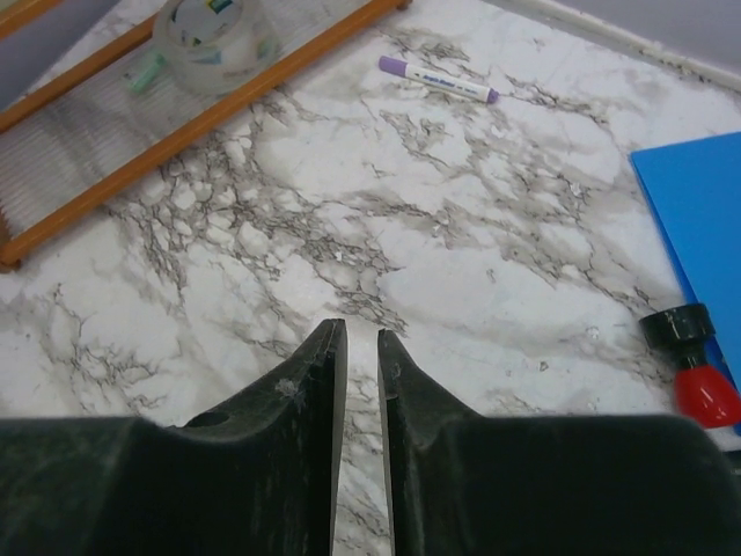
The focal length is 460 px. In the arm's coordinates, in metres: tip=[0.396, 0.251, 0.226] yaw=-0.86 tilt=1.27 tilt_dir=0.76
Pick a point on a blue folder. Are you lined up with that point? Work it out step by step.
Blue folder: pixel (695, 209)
Going straight down, the gripper lands at: (412, 414)
Offset right in the image ≈ 0.225 m
Offset up in the image ≈ 0.142 m
Image right, in the arm's axes = (cos(yaw), sin(yaw)) = (cos(-0.86), sin(-0.86)) = (0.652, -0.758)
Image up, in the arm's axes = (-sin(yaw), cos(yaw)) = (0.758, 0.652)
Move = offset right × image right + offset up × image up = 0.225 × (0.652, -0.758) + 0.142 × (0.758, 0.652) = (0.254, -0.078) m
New position = tip + move = (0.396, 0.251) + (0.254, -0.078) = (0.650, 0.173) m
Length of the move = √(0.254² + (-0.078)²) = 0.266 m
Lined up (within 0.02 m)? 0.266 ≥ 0.02, so no
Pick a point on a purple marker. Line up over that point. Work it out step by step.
Purple marker: pixel (438, 79)
Going straight down, the gripper lands at: (412, 414)
Offset right in the image ≈ 0.041 m
Offset up in the image ≈ 0.302 m
Image right, in the arm's axes = (cos(yaw), sin(yaw)) = (cos(-0.86), sin(-0.86)) = (0.652, -0.758)
Image up, in the arm's axes = (-sin(yaw), cos(yaw)) = (0.758, 0.652)
Move = offset right × image right + offset up × image up = 0.041 × (0.652, -0.758) + 0.302 × (0.758, 0.652) = (0.256, 0.166) m
New position = tip + move = (0.396, 0.251) + (0.256, 0.166) = (0.652, 0.417) m
Length of the move = √(0.256² + 0.166²) = 0.305 m
Lined up to begin with (within 0.02 m)? 0.305 ≥ 0.02, so no
